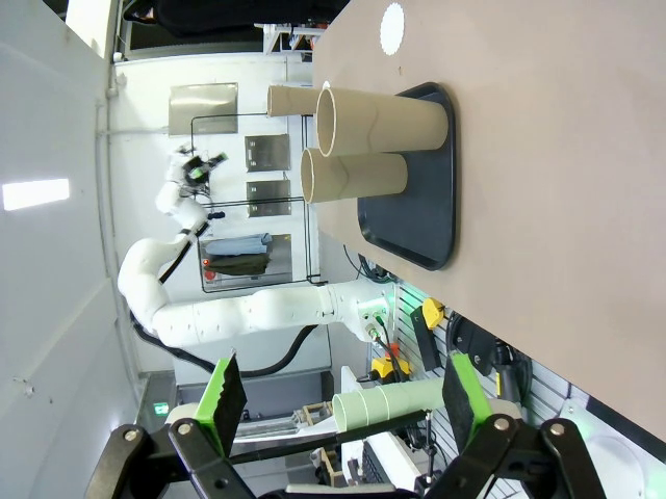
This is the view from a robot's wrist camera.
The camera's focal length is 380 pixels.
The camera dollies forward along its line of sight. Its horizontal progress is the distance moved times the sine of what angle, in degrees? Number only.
73
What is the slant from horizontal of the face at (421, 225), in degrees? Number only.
1
